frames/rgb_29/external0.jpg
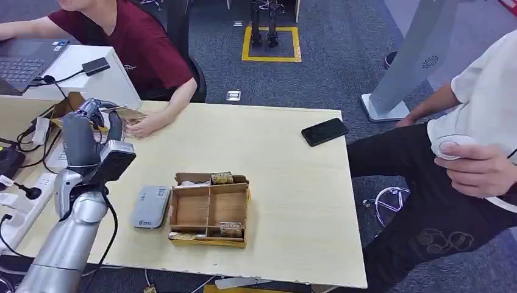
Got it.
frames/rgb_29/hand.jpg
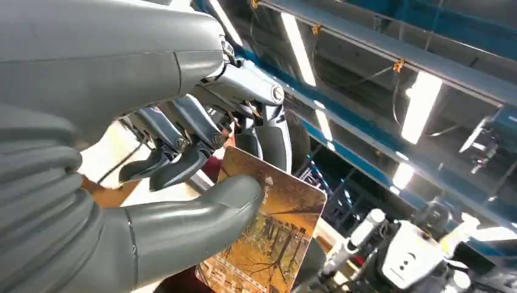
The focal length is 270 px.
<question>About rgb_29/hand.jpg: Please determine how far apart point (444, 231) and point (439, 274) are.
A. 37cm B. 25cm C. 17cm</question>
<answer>B</answer>
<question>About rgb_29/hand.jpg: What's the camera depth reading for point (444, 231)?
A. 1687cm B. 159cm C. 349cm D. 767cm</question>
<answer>B</answer>
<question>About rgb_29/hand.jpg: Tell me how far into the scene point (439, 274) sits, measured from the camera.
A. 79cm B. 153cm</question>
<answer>B</answer>
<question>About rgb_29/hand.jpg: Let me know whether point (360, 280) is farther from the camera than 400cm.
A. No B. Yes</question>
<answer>A</answer>
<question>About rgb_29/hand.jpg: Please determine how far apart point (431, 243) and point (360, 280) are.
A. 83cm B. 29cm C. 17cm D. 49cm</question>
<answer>D</answer>
